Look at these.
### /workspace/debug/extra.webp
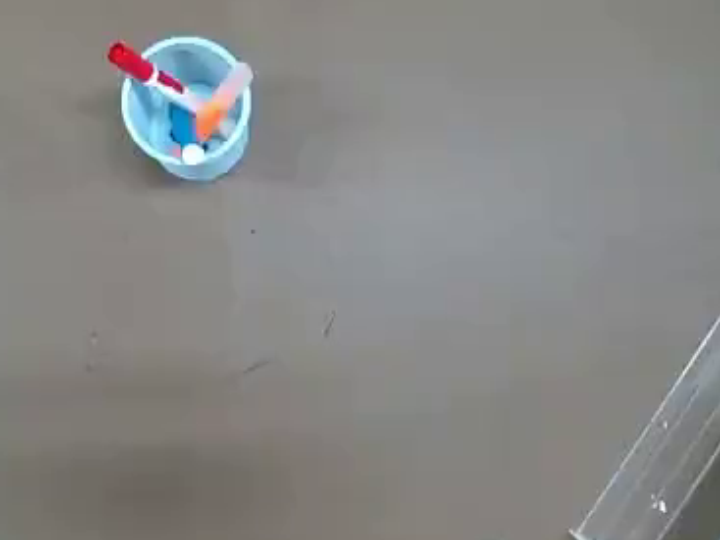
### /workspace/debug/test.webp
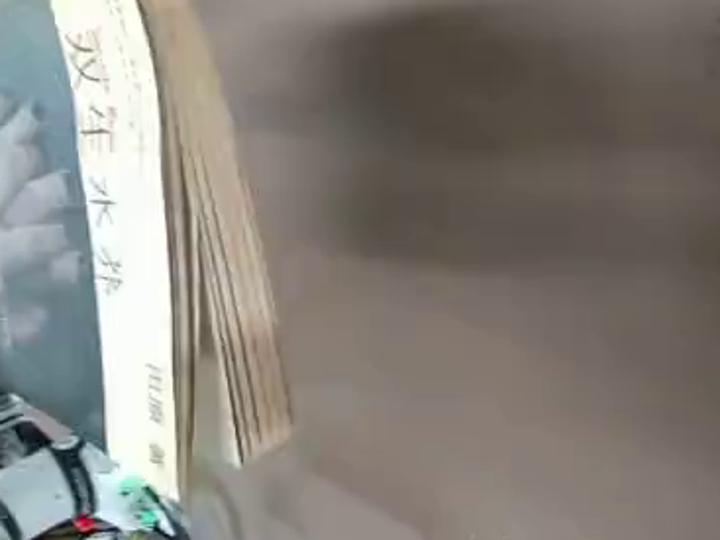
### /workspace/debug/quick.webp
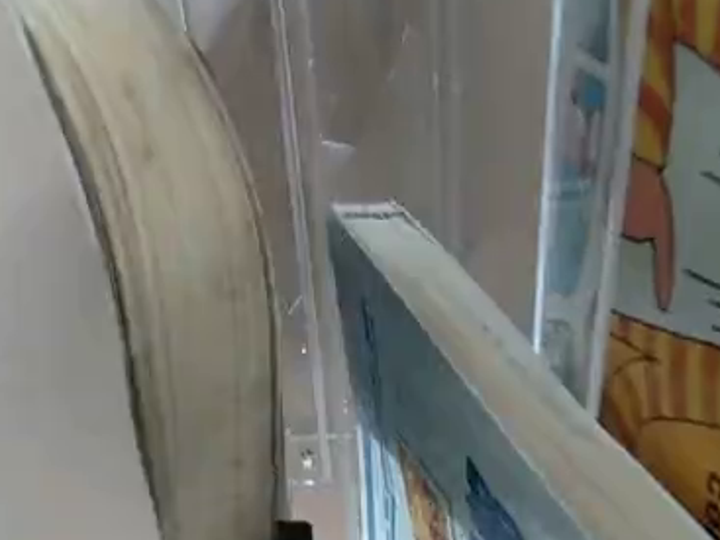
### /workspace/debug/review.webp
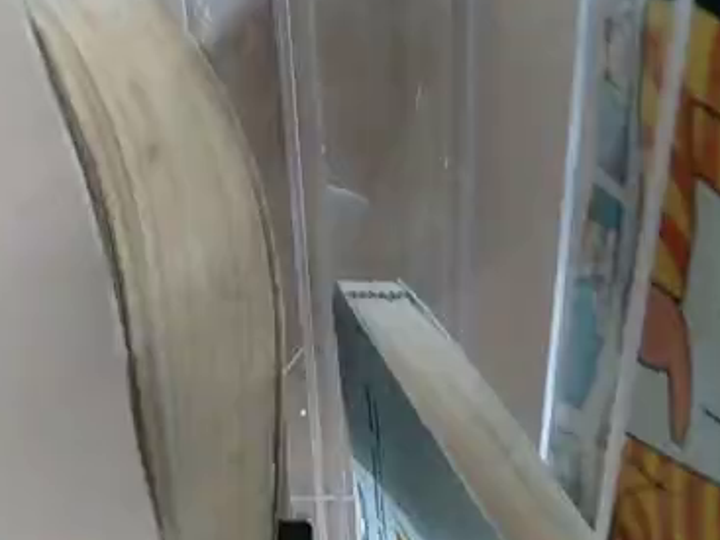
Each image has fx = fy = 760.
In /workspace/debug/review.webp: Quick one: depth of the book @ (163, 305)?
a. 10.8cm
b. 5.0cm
a
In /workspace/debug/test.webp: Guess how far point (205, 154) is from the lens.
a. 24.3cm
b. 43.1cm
a
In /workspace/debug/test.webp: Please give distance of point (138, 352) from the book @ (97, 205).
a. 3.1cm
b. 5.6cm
b
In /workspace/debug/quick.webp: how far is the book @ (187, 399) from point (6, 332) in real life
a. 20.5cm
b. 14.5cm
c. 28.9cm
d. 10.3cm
c
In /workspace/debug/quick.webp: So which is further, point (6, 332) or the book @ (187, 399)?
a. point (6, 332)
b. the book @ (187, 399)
a
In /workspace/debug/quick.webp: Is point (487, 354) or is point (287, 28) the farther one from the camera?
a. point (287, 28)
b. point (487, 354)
a
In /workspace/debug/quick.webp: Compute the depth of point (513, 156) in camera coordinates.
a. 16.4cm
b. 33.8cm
b
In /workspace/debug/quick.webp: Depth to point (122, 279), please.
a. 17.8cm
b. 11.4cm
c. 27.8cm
b
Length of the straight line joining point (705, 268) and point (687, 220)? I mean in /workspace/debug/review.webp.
0.8cm
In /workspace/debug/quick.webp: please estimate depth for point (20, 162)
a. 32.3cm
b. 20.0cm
a
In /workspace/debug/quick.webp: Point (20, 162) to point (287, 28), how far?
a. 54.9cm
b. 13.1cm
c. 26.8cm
b
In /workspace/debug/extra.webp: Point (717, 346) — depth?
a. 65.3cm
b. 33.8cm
a
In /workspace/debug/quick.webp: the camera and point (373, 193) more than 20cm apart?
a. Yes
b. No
a
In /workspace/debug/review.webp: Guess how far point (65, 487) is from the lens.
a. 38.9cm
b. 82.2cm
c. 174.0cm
a
